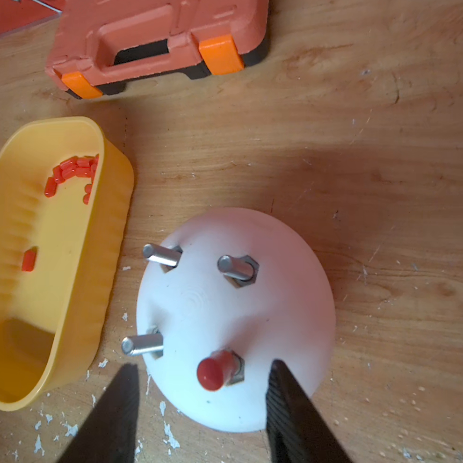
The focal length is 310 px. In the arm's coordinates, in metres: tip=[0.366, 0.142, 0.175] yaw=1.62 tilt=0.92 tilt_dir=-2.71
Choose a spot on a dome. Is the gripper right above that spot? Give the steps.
Dome: at (289, 295)
Spot straight below the gripper: (254, 364)
Offset right in the image ~ 0.015 m
Offset up in the image ~ 0.028 m
Image right, in the arm's axes = (cos(yaw), sin(yaw)) = (cos(1.62), sin(1.62)) = (-0.049, 0.999)
Image up, in the arm's axes = (-sin(yaw), cos(yaw)) = (-0.999, -0.049)
Move = offset right * image right + offset up * image up = 0.015 * (-0.049, 0.999) + 0.028 * (-0.999, -0.049) = (-0.029, 0.014) m
Goal = tip + move = (0.366, 0.142) + (-0.029, 0.014) = (0.337, 0.156) m
Distance to move = sqrt((-0.029)**2 + 0.014**2) = 0.032 m
Lined up (within 0.02 m)? 0.032 >= 0.02, so no
